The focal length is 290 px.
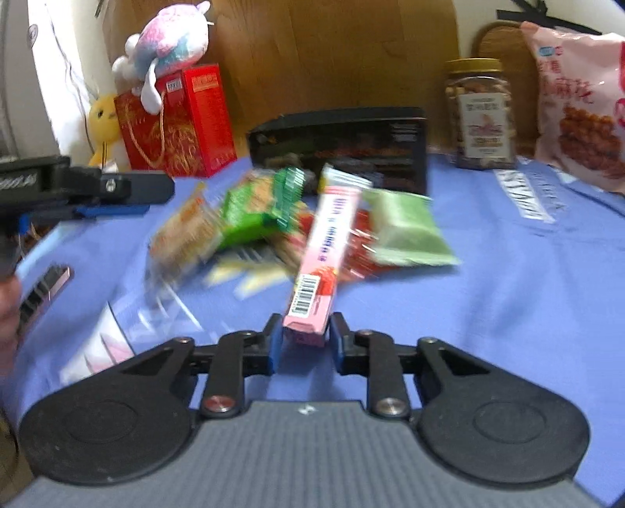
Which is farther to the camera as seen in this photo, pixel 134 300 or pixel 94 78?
pixel 94 78

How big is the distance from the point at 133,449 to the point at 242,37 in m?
0.561

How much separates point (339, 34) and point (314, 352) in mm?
449

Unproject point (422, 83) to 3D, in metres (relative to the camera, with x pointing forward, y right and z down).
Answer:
(0.376, 0.187, -0.260)

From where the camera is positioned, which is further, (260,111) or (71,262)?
(260,111)

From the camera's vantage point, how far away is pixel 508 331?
0.134 metres

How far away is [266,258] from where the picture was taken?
0.243 metres

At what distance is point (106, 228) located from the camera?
385mm

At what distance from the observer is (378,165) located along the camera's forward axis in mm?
284

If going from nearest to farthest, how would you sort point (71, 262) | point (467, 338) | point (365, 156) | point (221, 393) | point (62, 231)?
1. point (221, 393)
2. point (467, 338)
3. point (365, 156)
4. point (71, 262)
5. point (62, 231)

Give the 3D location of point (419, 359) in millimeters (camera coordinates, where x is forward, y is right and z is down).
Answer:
(82, 37, 35)

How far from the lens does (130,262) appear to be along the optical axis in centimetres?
28.1

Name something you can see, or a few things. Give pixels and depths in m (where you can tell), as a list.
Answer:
- long pink box [324, 254]: 0.163 m
- phone [43, 285]
- dark green packet [254, 207]: 0.230 m
- pale green packet [406, 230]: 0.192 m
- open black box [343, 144]: 0.281 m

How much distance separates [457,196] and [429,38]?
0.270 m

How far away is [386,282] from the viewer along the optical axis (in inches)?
7.62

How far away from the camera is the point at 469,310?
0.157 m

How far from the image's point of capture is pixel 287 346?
0.168m

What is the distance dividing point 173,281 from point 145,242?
0.105 meters
